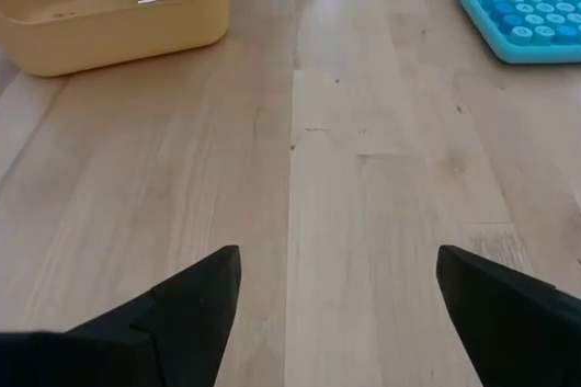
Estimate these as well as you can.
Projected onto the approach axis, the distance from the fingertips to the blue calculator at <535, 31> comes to 23.1 cm.
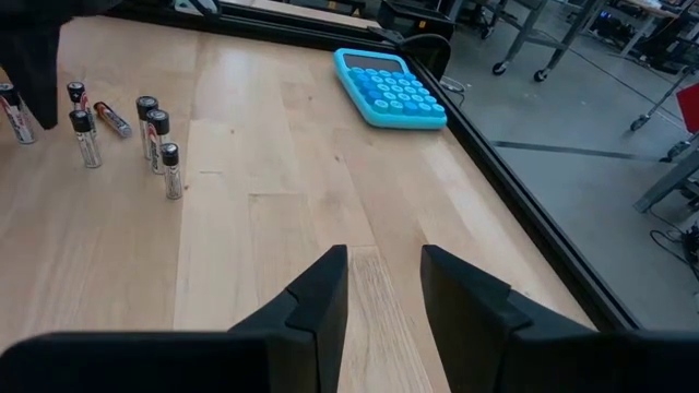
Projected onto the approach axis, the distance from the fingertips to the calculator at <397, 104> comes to 31.5 cm.
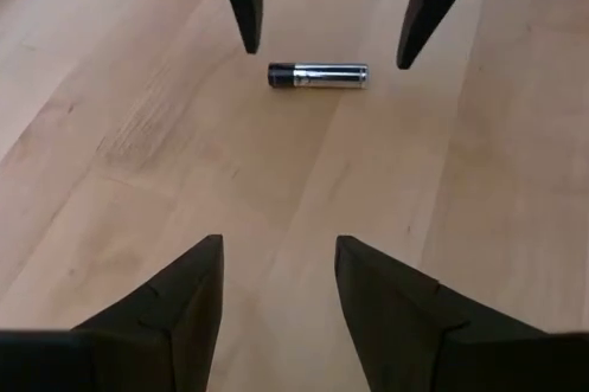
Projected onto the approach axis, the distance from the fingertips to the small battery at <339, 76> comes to 7.6 cm.
